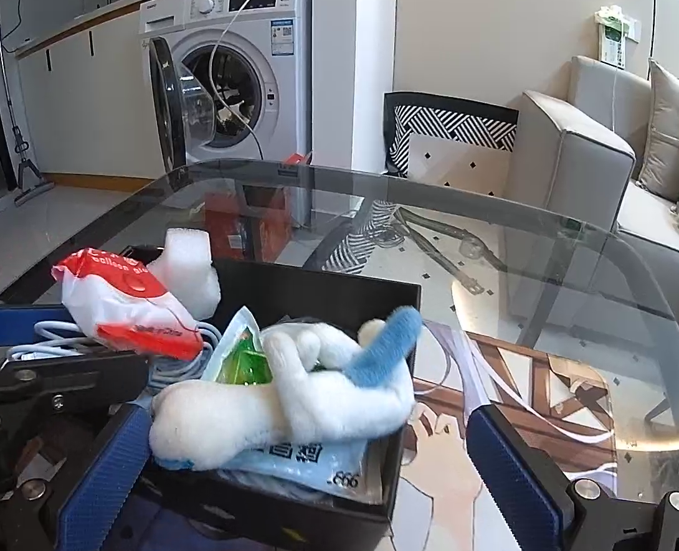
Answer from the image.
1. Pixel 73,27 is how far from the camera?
About 111.4 cm
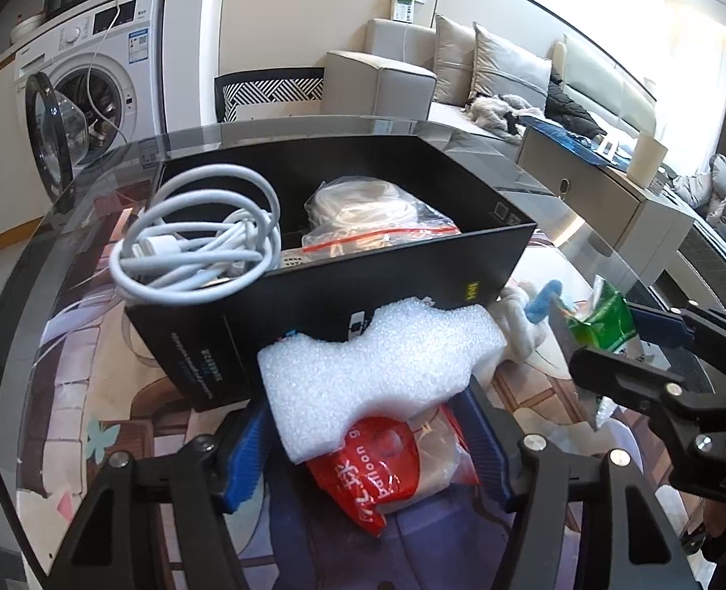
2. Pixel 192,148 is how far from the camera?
About 37.5 cm
